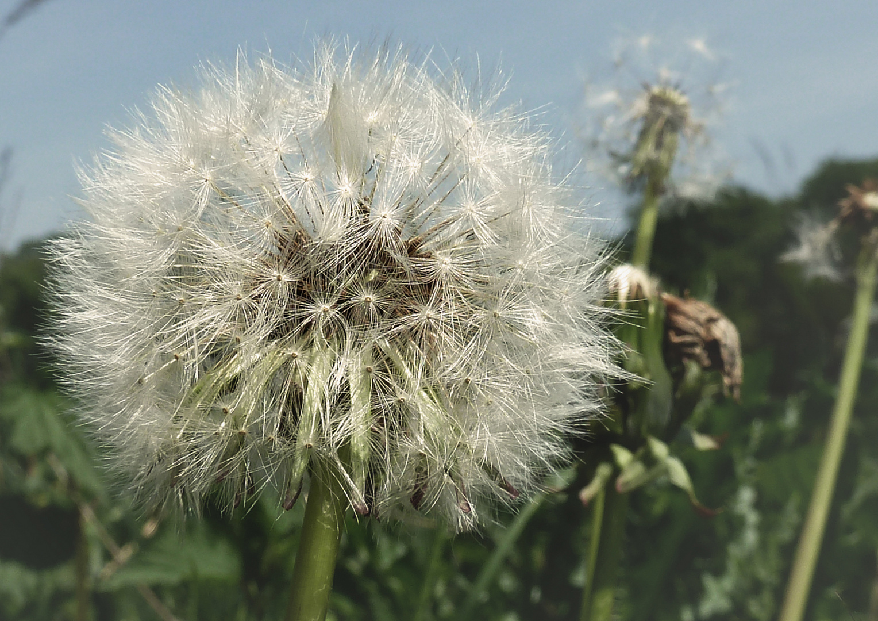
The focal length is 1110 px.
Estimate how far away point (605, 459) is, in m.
0.108
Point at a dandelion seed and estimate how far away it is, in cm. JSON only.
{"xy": [332, 291], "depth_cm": 9.3}
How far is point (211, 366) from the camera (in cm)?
9.4
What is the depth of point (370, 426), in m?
0.091
